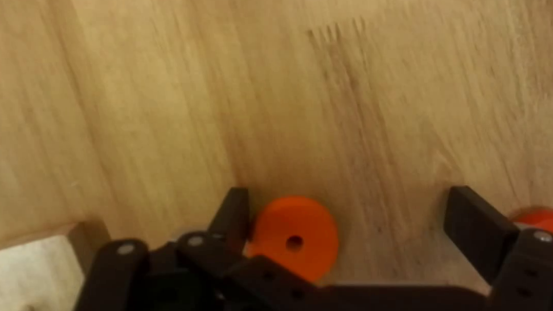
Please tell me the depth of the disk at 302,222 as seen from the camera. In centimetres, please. About 14.3 centimetres.
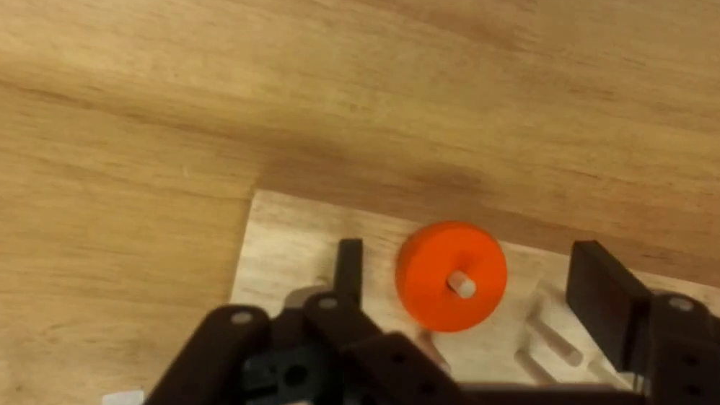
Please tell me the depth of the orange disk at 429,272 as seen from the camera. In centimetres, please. About 16.1 centimetres.
